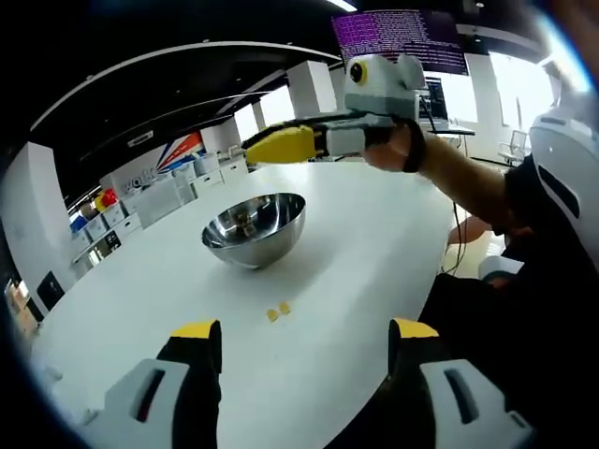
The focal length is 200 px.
Distance from camera to the surface at column 227, row 167: does it exceed 5 meters? True or false? Answer: False
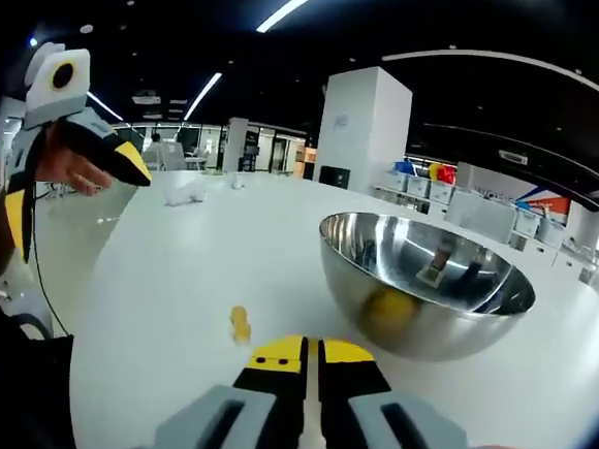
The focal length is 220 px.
Distance from camera to the surface at column 395, row 93: does it exceed 1.5 meters? True or false? Answer: True
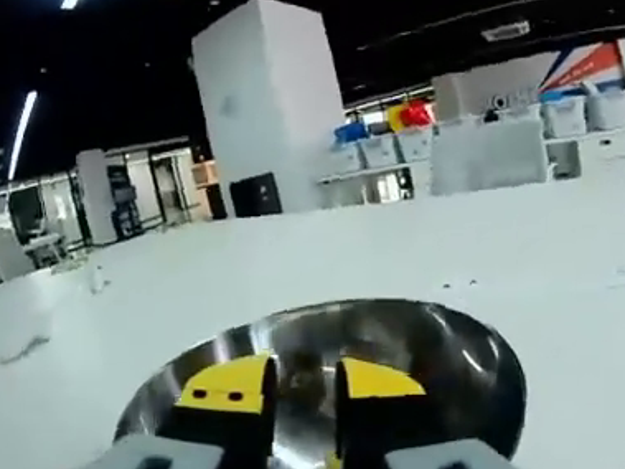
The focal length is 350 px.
Distance from camera to the surface at column 101, row 410: does it exceed 0.15 meters? True or false? Answer: True
